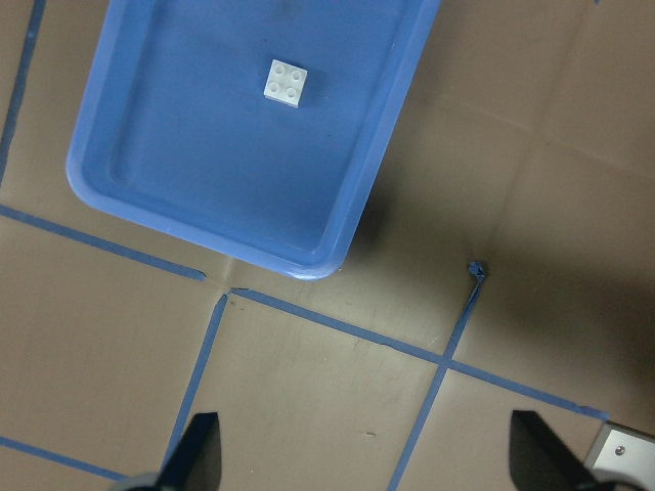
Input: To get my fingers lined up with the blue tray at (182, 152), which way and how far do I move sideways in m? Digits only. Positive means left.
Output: 0.158
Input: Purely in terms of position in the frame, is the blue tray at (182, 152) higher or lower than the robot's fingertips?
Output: higher
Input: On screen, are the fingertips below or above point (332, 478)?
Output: above
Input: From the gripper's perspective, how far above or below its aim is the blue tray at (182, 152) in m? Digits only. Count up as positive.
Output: 0.117
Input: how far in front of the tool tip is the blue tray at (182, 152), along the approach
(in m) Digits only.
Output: 0.319
